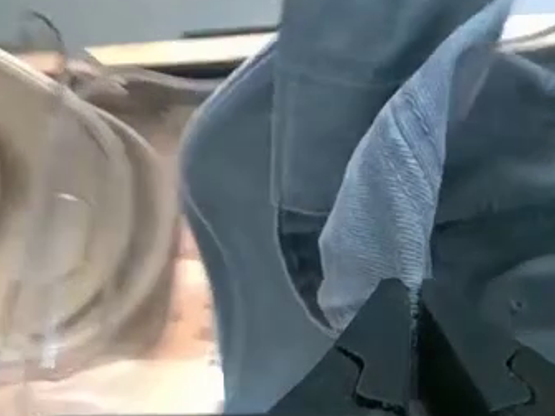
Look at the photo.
I'd like the distance from the camera to point [139, 270]. (in mm) roughly 331 millimeters
Hey, which is nearer the camera, point [173, 252] or point [471, 396]? point [471, 396]
What is the true 3D distance from point [100, 252] to point [471, 396], in mm? roughly 291 millimeters
How far is point [2, 365] located from point [30, 171], in mm? roughly 104 millimeters
What's the distance from my viewpoint to point [100, 252], in mm? roughly 326 millimeters
Which lies at a shorter distance from the camera: point [2, 365] or point [151, 72]? point [2, 365]
Estimate the camera's range to point [30, 171]. (in mm) roughly 326 millimeters
